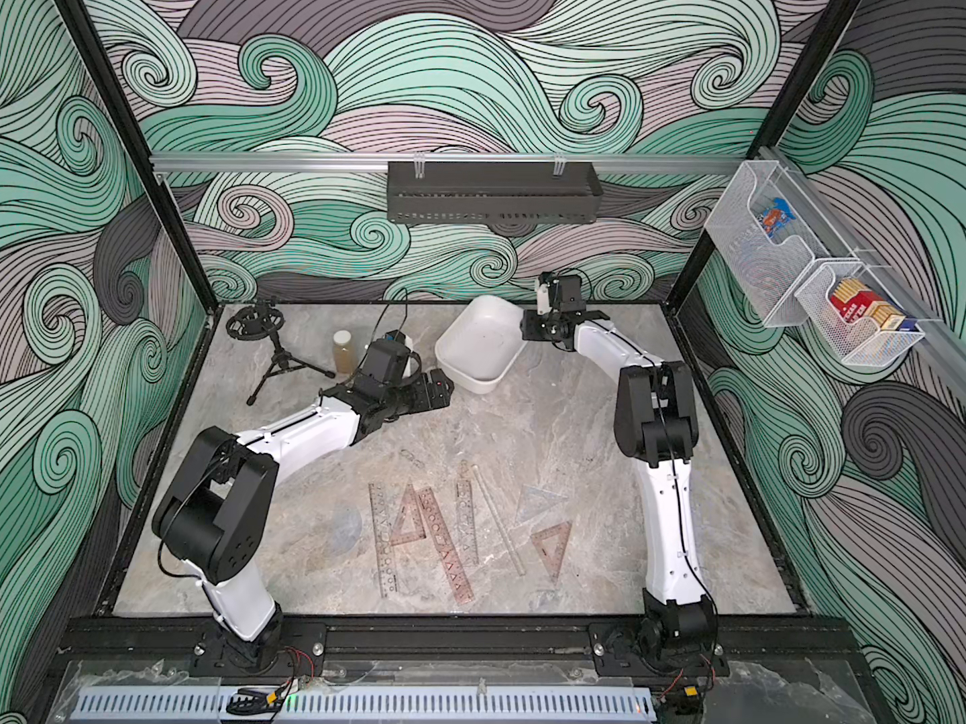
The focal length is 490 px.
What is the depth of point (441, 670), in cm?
73.3
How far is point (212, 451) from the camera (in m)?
0.49
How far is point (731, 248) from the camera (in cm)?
91.7
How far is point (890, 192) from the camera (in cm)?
70.4
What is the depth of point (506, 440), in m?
0.99
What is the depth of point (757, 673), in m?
0.72
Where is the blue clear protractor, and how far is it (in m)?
(346, 523), 0.883 m
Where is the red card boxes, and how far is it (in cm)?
(853, 299), 67.5 cm
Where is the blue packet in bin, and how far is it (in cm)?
(780, 212), 85.0 cm
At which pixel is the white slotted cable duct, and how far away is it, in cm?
(611, 702), 71.2 cm
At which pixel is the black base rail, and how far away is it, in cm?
(86, 638), 76.3 cm
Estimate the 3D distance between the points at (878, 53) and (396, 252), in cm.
88.9
